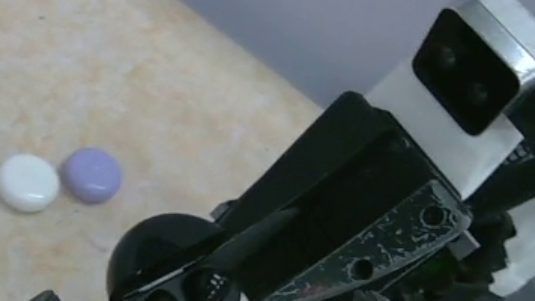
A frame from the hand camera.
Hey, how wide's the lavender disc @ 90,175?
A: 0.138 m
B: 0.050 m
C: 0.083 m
B: 0.050 m
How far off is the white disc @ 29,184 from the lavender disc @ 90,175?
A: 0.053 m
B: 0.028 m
A: 0.053 m
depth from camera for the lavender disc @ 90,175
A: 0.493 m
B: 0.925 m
A: 0.493 m
